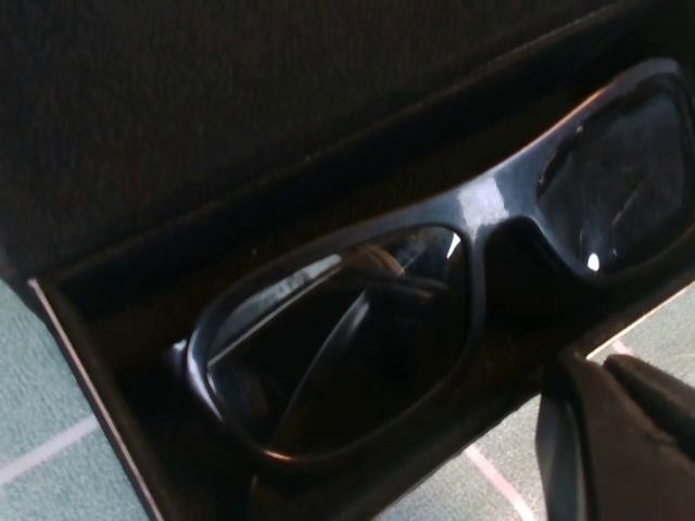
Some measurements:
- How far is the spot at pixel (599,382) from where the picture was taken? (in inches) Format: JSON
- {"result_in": 3.9}
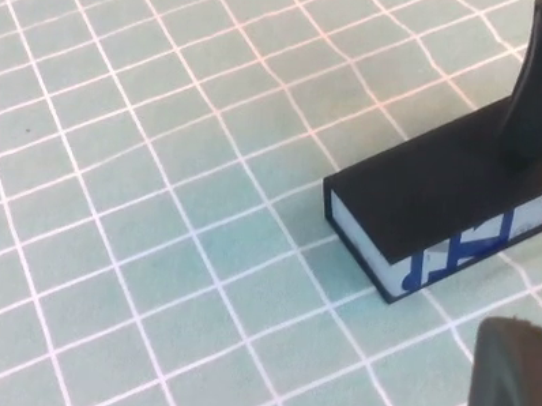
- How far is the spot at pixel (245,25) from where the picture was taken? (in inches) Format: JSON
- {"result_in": 23.2}
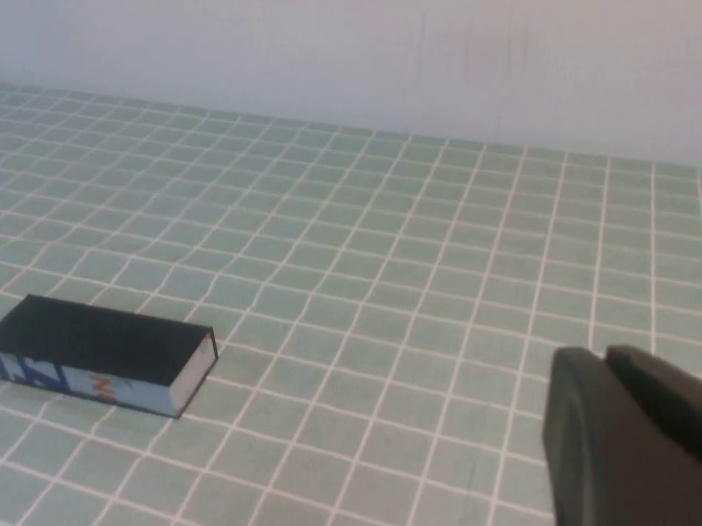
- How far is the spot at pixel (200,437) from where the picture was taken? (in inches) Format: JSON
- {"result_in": 19.5}
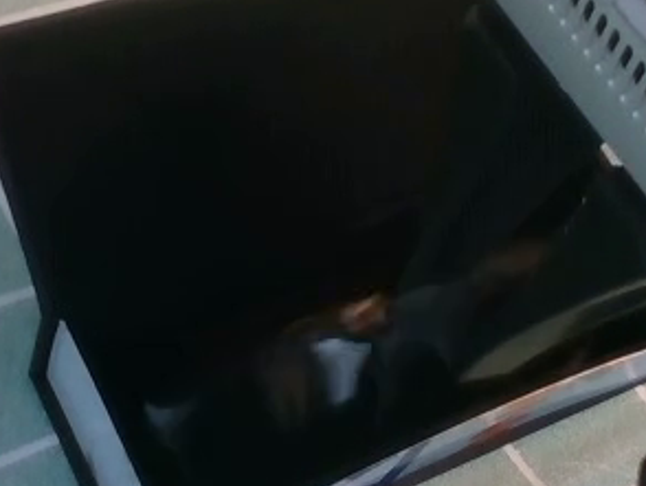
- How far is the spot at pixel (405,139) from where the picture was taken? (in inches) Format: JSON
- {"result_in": 13.3}
